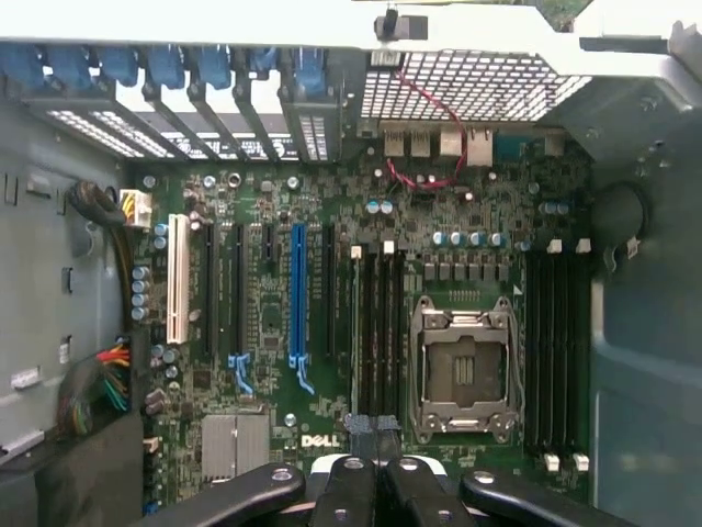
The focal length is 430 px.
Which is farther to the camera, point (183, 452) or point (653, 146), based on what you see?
point (183, 452)

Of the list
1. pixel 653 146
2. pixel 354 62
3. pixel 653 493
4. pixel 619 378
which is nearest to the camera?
pixel 354 62

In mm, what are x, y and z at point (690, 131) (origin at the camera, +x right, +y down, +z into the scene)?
(162, -66, 204)

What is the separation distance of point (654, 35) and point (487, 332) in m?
0.19

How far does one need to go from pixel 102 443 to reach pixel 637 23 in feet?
1.06

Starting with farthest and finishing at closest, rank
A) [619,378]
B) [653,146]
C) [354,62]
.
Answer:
[619,378] > [653,146] > [354,62]

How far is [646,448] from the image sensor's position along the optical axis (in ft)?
0.84

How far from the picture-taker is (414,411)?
0.30 meters

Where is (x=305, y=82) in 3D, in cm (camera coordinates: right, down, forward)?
(-2.0, -8.2, 19.0)

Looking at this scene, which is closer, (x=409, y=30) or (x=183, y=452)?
(x=409, y=30)

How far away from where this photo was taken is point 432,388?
305 millimetres

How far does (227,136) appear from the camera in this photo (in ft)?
0.82

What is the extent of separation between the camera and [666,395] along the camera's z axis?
0.792 ft

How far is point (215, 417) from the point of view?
29.8cm

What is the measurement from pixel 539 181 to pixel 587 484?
0.22m

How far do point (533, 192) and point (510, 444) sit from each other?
0.18 m

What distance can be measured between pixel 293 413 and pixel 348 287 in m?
0.10

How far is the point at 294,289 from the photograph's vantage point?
0.977 ft

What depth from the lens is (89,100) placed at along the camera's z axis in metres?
0.20

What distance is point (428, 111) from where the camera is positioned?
262mm

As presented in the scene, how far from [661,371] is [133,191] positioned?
0.34m

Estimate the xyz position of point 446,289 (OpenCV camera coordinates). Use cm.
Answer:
(6.9, 1.5, 30.9)

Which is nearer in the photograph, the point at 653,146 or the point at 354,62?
the point at 354,62
